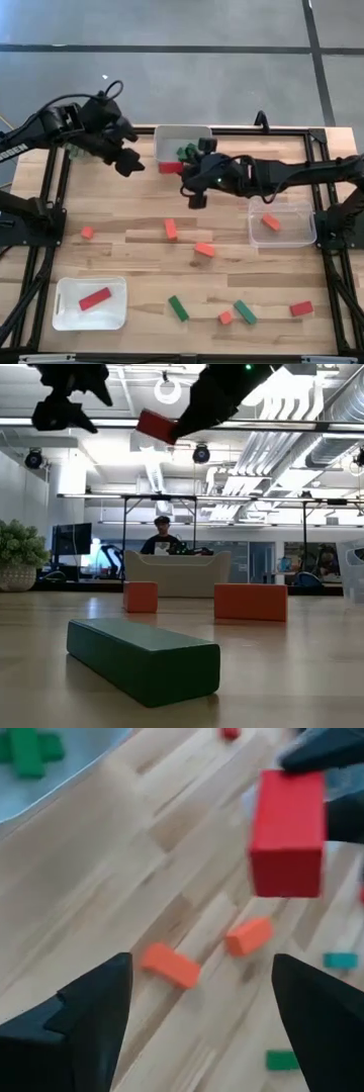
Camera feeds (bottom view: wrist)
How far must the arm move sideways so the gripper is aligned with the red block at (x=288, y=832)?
4 cm right or so.
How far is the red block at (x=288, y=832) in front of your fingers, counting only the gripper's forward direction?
5 cm forward.
